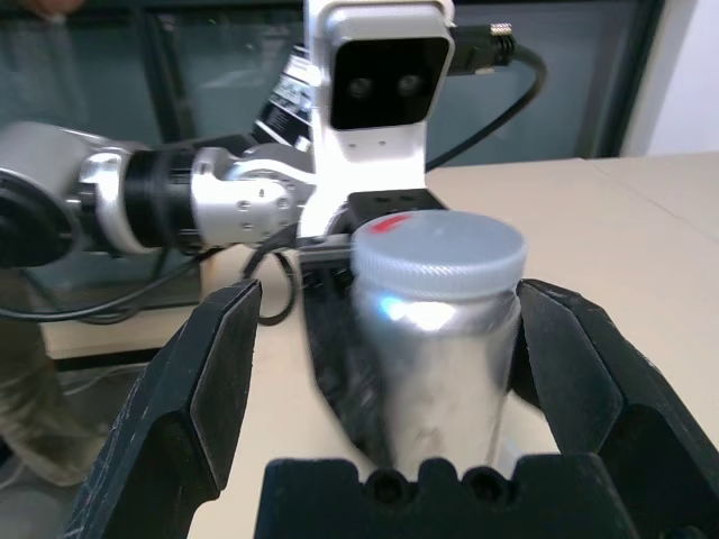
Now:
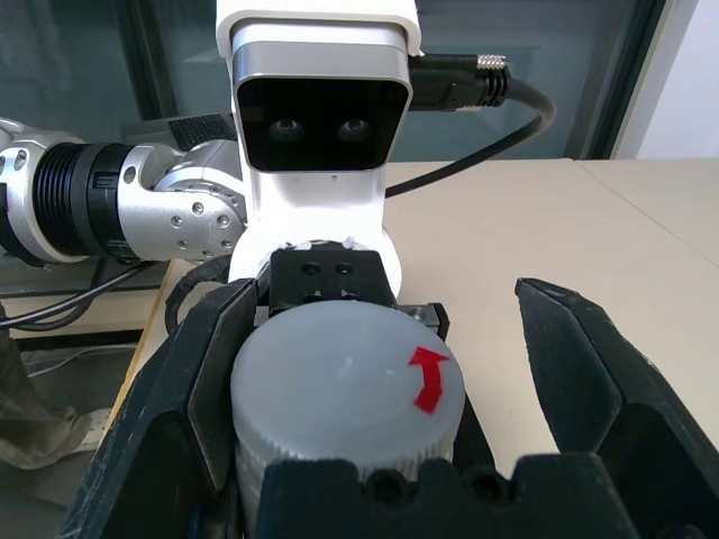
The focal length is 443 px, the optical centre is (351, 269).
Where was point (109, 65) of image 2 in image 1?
[131, 94]
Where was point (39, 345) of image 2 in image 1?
[73, 365]
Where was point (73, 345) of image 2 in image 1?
[103, 364]
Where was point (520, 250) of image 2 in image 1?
[539, 244]
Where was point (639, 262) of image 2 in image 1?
[657, 249]
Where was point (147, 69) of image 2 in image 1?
[167, 95]
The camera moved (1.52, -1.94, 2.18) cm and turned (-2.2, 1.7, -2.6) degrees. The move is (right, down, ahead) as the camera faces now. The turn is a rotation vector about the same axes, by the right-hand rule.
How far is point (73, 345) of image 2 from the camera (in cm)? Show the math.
In image 1: (103, 364)
Lens distortion: small
With the camera's turn undone = (103, 364) rotated by (2.2, -1.7, 2.6) degrees = (84, 336)
Parallax in x = 84 - 73 = 11 px
Pixels from centre = 84 - 351 = -267 px
Depth = (focal length * move right - pixels from centre * move ahead) / parallax = (443 * 1.52 - (-267) * 2.18) / 11 = (673.36 - (-582.06)) / 11 = 1255.42 / 11 = 114.1 cm
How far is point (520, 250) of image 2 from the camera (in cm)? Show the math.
In image 1: (539, 244)
Lens distortion: small
With the camera's turn undone = (539, 244) rotated by (2.2, -1.7, 2.6) degrees = (525, 235)
Parallax in y = 235 - 250 = -15 px
Pixels from centre = 235 - 269 = -34 px
Depth = (focal length * move down - pixels from centre * move ahead) / parallax = (443 * (-1.94) - (-34) * 2.18) / (-15) = (-859.42 - (-74.12)) / (-15) = -785.3 / (-15) = 52.4 cm
